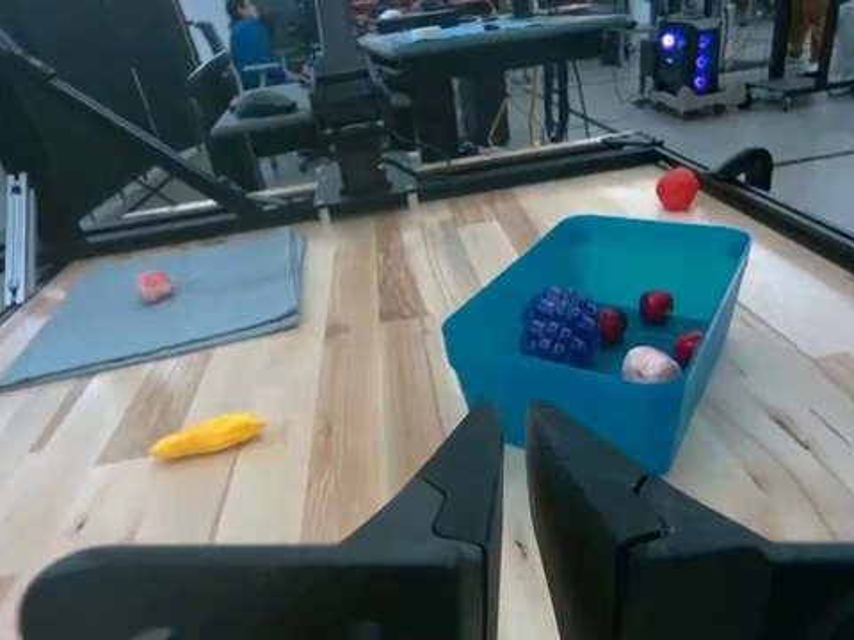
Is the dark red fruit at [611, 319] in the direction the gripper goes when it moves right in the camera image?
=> Yes
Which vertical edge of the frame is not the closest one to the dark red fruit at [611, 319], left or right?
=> Left
